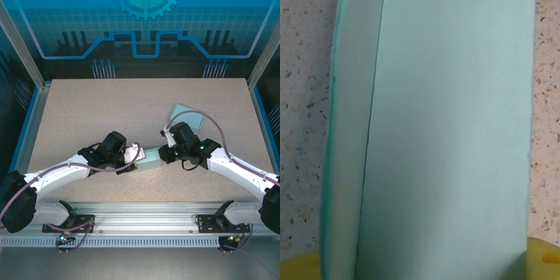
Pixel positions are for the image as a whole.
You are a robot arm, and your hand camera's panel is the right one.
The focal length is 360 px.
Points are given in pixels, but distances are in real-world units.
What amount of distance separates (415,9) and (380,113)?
2.7cm

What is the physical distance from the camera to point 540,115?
0.183 metres

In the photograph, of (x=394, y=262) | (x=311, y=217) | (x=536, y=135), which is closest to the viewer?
(x=394, y=262)

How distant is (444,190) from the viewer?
8.0 cm

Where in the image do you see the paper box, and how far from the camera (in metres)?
(445, 93), 0.083 metres

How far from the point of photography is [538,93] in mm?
185

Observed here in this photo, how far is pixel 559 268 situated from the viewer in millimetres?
75

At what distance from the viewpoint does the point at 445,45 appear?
8.5 centimetres

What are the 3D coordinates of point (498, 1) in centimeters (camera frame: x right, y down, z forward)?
(1.9, -3.4, 8.7)

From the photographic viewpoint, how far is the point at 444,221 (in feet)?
0.258

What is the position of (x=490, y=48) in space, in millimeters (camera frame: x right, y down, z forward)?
(17, -22, 85)

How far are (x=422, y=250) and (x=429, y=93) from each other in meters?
0.035

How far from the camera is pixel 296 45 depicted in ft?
0.738

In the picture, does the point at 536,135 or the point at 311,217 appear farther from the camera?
the point at 311,217

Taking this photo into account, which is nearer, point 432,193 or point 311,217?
point 432,193

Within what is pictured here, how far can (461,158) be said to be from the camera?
0.081 meters
